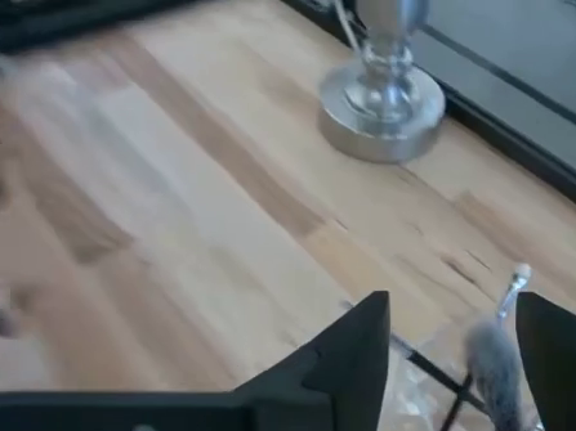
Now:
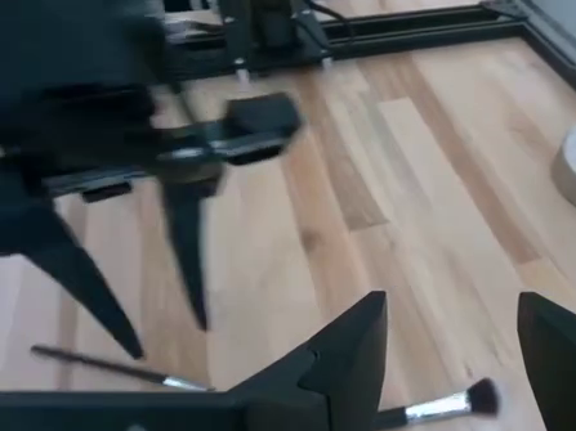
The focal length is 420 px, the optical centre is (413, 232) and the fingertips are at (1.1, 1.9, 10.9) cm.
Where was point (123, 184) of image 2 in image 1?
out of view
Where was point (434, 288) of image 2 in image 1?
[209, 298]
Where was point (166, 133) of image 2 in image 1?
out of view
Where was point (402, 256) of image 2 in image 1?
[159, 275]
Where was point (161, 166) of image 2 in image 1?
out of view
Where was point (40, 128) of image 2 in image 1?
out of view
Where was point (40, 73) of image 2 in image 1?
out of view
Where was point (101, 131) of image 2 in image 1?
out of view
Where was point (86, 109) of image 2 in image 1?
out of view
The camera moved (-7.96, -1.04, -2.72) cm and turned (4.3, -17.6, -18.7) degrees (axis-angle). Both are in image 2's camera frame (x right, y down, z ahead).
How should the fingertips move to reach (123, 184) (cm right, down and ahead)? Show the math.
Match in image 1: out of view, so can't triangulate
Depth ≈ 19.5 cm
Right of the camera ≈ -13.7 cm
Down from the camera ≈ -2.3 cm
Offset = (right, down, depth) - fingertips = (-13.7, -2.3, 19.5) - (1.1, 1.9, 10.9) = (-14.8, -4.2, 8.6) cm
Between the fingers? no
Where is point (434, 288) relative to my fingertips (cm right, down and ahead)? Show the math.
Match in image 1: (209, 298)
Lens distortion: small
Corrected for the turn = (209, 298) rotated by (-4.3, 17.6, 18.7) degrees = (335, 279)
Parallax in x = 335 - 434 = -99 px
Pixels from centre = 335 - 413 = -78 px
Depth = (focal length * move right - pixels from centre * move ahead) / parallax = (420 * (-7.96) - (-78) * (-2.72)) / (-99) = (-3343.2 - 212.16) / (-99) = -3555.36 / (-99) = 35.9 cm
Right of the camera = (x - centre x) * depth / focal length = (434 - 413) * 35.9 / 420 = 1.8 cm
Down from the camera = (y - centre y) * depth / focal length = (288 - 232) * 35.9 / 420 = 4.8 cm
Offset = (right, down, depth) - fingertips = (1.8, 4.8, 35.9) - (1.1, 1.9, 10.9) = (0.7, 2.9, 25.0) cm
Between the fingers? no
